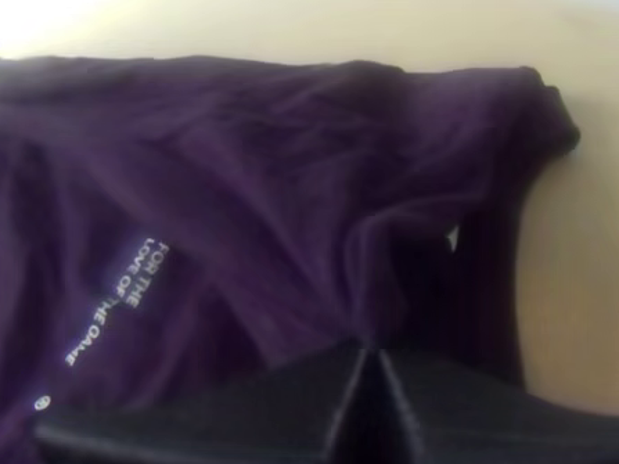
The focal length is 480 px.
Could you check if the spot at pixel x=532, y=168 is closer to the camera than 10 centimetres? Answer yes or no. No
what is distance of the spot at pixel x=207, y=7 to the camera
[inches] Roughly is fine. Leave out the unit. 17
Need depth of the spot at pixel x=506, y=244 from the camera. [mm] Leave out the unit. 205
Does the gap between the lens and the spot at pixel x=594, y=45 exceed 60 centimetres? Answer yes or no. No
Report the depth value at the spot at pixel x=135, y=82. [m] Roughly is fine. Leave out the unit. 0.29
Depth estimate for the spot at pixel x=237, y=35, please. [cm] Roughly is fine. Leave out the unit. 38
